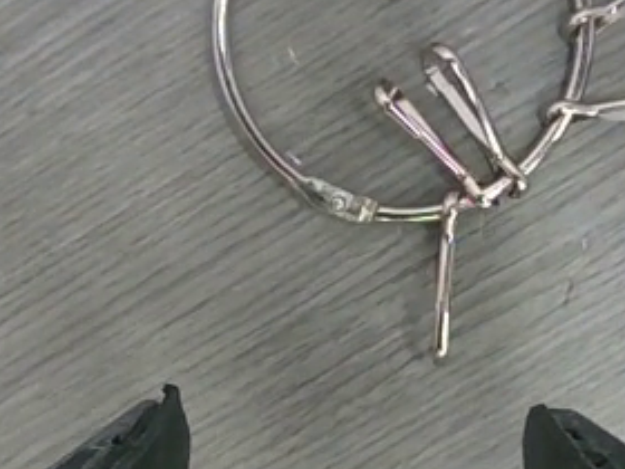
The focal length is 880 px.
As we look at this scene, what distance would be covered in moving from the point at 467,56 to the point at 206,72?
0.192 ft

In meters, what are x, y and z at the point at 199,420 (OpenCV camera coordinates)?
(-0.027, 0.045, 0.209)

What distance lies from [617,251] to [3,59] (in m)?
0.146

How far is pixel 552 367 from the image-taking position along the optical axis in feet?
0.664

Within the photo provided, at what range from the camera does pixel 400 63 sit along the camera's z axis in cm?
20.0

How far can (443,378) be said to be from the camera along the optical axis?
204 mm

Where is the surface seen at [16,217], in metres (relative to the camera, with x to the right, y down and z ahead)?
(-0.068, -0.003, 0.209)

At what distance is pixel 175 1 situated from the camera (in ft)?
0.664

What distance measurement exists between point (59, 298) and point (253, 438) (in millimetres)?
56

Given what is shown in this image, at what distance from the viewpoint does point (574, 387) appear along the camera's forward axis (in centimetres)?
20.2

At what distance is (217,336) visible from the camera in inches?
8.17

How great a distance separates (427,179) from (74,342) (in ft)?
0.299

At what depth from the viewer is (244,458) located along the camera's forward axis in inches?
8.24

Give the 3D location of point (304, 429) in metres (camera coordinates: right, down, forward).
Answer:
(-0.002, 0.047, 0.208)

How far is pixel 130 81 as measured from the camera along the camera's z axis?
0.671 ft

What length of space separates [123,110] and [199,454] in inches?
3.23

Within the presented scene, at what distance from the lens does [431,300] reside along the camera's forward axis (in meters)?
0.203
